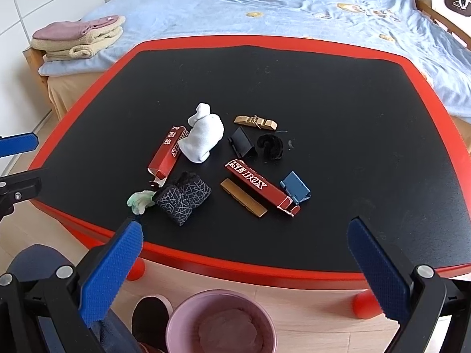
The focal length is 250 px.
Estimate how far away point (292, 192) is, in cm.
25.4
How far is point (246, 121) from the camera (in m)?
0.337
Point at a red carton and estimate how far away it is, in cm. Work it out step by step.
Location: (263, 187)
Edges: (229, 161), (297, 213)
Size in the image = √((297 − 229)² + (213 − 161)²) = 86 px
Actual size ≈ 9.4 cm
Depth = focal length × actual size / size in the image = 250 × 9.4 / 86 = 27.3 cm
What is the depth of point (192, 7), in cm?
103.4
